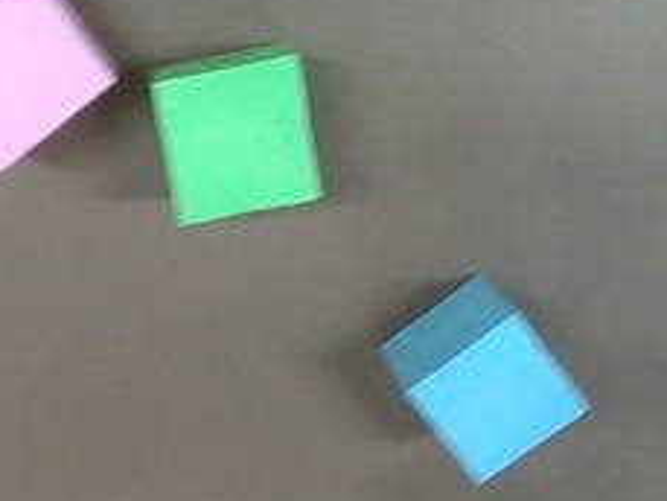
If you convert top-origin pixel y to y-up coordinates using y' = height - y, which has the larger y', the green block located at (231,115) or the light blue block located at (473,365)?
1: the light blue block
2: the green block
2
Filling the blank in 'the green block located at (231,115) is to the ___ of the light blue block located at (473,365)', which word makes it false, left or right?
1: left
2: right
2
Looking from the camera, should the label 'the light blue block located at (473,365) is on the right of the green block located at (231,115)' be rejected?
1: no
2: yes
1
